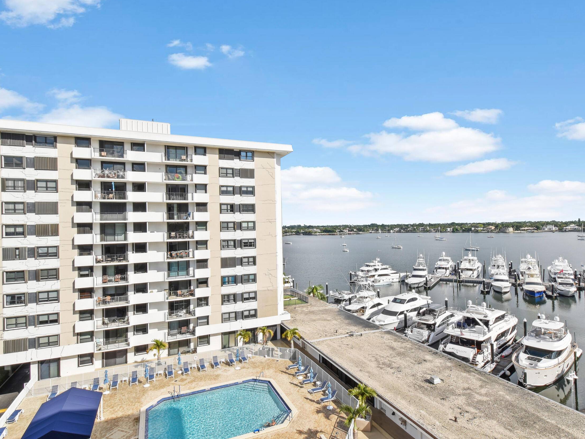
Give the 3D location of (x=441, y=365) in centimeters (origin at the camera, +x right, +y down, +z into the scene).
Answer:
(1079, 1050, 2487)

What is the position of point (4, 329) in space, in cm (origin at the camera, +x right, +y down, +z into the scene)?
(-2170, 833, 2766)

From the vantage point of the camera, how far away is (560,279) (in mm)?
69371

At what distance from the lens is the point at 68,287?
29582 mm

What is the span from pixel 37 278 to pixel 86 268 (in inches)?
129

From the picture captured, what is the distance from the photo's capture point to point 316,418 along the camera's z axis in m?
21.7

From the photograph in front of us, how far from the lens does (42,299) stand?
28.9 m

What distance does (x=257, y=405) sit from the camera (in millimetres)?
23963

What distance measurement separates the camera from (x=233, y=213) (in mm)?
35116

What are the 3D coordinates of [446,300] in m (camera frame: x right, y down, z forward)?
(27.60, 14.45, 61.67)

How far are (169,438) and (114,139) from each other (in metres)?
23.6

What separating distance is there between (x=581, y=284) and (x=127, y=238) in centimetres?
8762

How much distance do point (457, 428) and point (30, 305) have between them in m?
30.9

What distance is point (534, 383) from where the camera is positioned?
29460mm

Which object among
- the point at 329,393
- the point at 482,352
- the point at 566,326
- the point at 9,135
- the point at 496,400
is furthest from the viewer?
the point at 566,326

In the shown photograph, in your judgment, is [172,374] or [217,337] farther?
[217,337]

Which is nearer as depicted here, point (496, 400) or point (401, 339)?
point (496, 400)

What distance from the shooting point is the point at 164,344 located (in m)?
31.3

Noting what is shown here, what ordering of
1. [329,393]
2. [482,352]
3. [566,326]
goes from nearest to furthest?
[329,393] < [482,352] < [566,326]

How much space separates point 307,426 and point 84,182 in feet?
84.9

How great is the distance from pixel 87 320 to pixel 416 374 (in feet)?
86.2

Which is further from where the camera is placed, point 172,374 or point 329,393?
point 172,374

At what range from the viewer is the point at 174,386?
2668cm
